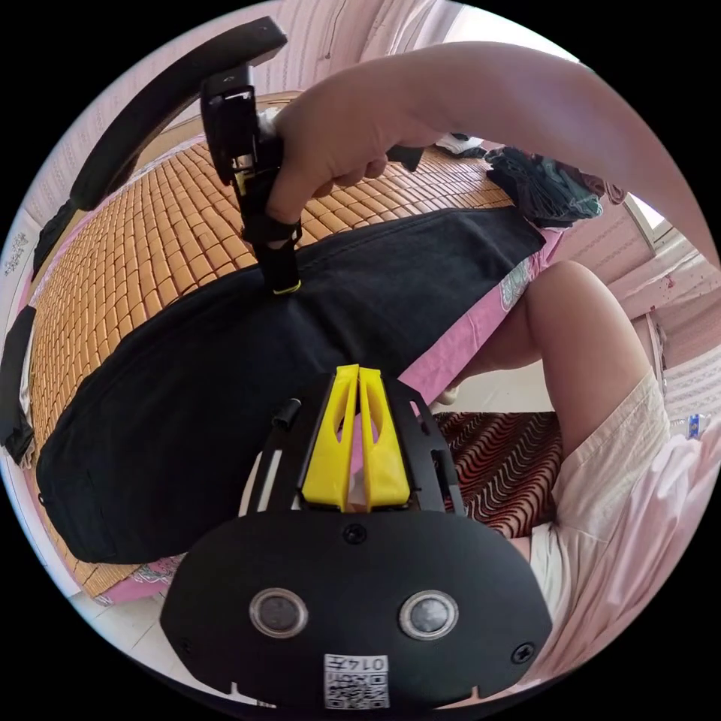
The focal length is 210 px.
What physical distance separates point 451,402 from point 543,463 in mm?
483

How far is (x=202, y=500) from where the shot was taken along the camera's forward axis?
0.439ft

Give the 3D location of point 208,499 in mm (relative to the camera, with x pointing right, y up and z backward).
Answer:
(-138, -116, -136)

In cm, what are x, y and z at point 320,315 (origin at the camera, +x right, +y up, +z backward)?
(-4.2, 5.1, -19.9)

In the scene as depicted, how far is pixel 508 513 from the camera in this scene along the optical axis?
22.2 cm

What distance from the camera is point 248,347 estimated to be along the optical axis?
0.579ft

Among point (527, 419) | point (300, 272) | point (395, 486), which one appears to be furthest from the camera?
point (527, 419)

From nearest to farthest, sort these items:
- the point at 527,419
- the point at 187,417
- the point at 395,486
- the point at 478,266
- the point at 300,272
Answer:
1. the point at 395,486
2. the point at 187,417
3. the point at 300,272
4. the point at 478,266
5. the point at 527,419

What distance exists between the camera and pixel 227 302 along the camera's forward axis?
186 mm

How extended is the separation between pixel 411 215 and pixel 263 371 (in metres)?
0.32

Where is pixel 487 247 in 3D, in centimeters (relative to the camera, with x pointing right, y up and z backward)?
(20.7, 20.0, -28.2)

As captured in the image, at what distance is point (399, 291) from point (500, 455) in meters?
0.35

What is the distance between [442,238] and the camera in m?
0.26

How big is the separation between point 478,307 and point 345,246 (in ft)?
0.65

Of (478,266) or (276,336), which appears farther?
(478,266)

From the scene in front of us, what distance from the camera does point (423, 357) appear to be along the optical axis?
8.93 inches

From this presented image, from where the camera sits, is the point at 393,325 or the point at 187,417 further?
the point at 393,325

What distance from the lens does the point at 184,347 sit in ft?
0.54

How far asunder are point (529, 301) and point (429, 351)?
0.33 meters

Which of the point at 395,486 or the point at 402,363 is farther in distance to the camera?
the point at 402,363

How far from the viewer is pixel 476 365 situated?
1.907ft

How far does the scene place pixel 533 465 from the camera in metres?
0.26

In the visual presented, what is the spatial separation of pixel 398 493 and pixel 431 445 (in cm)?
2.4
